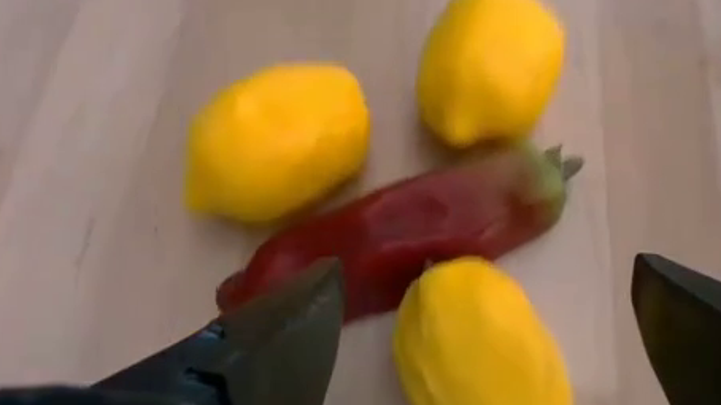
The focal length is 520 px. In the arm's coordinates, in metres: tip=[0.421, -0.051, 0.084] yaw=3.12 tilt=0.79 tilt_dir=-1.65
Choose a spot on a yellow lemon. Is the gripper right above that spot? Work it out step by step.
Yellow lemon: at (477, 354)
Going straight down, the gripper lands at: (459, 323)
Error right in the picture: about 0.004 m
Error up in the picture: about -0.008 m
Picture right, in the arm's axes = (cos(yaw), sin(yaw)) = (cos(3.12), sin(3.12)) = (-1.000, 0.022)
Picture up, in the arm's axes = (-sin(yaw), cos(yaw)) = (-0.022, -1.000)
Move = error right * picture right + error up * picture up = 0.004 * (-1.000, 0.022) + (-0.008) * (-0.022, -1.000) = (-0.004, 0.008) m
Goal = tip + move = (0.421, -0.051) + (-0.004, 0.008) = (0.417, -0.043) m
Distance to move = sqrt((-0.004)^2 + 0.008^2) = 0.009 m
Lined up (within 0.02 m)? 0.009 < 0.02, so yes
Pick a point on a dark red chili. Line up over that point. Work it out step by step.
Dark red chili: at (474, 207)
Going straight down, the gripper lands at: (459, 323)
Error right in the picture: about 0.007 m
Error up in the picture: about 0.042 m
Picture right, in the arm's axes = (cos(yaw), sin(yaw)) = (cos(3.12), sin(3.12)) = (-1.000, 0.022)
Picture up, in the arm's axes = (-sin(yaw), cos(yaw)) = (-0.022, -1.000)
Move = error right * picture right + error up * picture up = 0.007 * (-1.000, 0.022) + 0.042 * (-0.022, -1.000) = (-0.008, -0.042) m
Goal = tip + move = (0.421, -0.051) + (-0.008, -0.042) = (0.413, -0.093) m
Distance to move = sqrt((-0.008)^2 + (-0.042)^2) = 0.043 m
Lined up before the move (within 0.02 m)? 0.043 >= 0.02, so no
